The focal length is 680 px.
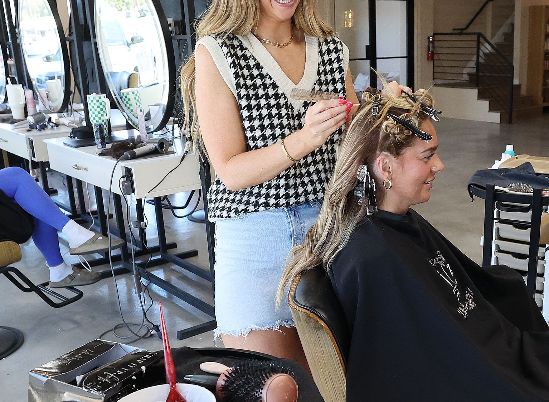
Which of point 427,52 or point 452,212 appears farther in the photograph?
point 427,52

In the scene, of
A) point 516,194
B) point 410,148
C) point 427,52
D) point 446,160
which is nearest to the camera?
point 410,148

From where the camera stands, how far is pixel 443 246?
1488 millimetres

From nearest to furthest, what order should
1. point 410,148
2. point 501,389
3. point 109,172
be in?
point 501,389
point 410,148
point 109,172

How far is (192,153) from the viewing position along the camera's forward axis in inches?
115

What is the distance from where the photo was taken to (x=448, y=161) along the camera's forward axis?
7.03 metres

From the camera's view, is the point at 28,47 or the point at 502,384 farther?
the point at 28,47

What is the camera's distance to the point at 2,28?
207 inches

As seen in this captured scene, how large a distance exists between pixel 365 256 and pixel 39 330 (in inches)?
94.3

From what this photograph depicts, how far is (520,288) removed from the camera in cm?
154

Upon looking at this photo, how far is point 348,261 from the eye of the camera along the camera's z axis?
1.27 m

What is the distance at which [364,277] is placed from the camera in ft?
4.08

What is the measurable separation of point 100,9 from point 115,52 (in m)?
0.23

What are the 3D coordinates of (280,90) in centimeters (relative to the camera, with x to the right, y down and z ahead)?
(1, -24, 156)

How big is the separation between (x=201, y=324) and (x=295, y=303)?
2.04 meters

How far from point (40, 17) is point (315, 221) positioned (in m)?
3.56

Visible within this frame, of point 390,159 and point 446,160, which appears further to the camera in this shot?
point 446,160

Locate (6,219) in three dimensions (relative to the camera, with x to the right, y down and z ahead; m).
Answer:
(-1.17, 0.09, 3.03)

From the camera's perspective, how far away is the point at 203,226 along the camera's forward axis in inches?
198

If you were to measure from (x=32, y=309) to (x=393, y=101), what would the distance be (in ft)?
8.82

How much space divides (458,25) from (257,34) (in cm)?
1141

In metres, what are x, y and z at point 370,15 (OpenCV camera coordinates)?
(1.50, -2.86, 11.03)

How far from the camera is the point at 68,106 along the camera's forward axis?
4551mm
